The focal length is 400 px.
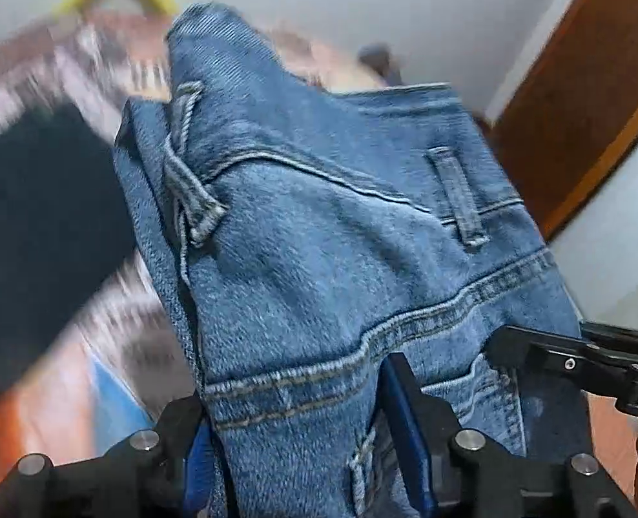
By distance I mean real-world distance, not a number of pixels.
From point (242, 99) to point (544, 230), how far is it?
5.216 feet

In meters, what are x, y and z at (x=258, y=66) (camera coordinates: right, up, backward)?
(-0.020, 0.066, -0.124)

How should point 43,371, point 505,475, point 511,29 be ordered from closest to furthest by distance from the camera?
point 505,475, point 43,371, point 511,29

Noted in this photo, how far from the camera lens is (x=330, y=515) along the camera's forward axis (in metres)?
0.084

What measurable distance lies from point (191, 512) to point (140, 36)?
67.9 centimetres

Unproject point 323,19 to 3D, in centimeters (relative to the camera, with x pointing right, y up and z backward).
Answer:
(2.6, 99.1, -143.2)

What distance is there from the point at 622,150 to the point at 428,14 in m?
1.069

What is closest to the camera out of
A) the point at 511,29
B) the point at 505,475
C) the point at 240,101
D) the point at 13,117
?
the point at 505,475

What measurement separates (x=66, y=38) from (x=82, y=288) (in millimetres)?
489

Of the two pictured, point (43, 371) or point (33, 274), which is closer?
point (43, 371)

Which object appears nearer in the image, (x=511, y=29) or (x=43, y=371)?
(x=43, y=371)

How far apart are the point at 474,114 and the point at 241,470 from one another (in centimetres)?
260.9

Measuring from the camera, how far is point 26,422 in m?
0.194

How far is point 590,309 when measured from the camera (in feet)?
4.011

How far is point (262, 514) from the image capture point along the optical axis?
7.9cm

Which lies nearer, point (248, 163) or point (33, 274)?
point (248, 163)

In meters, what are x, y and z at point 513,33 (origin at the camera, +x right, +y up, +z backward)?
(1.104, 1.277, -1.784)

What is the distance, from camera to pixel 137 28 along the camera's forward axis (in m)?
0.538

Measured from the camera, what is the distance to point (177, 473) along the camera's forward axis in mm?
67

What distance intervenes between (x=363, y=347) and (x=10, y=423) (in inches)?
10.34

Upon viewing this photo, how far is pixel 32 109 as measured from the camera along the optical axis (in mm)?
421

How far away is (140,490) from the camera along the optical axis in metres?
0.059

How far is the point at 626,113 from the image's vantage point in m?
1.372
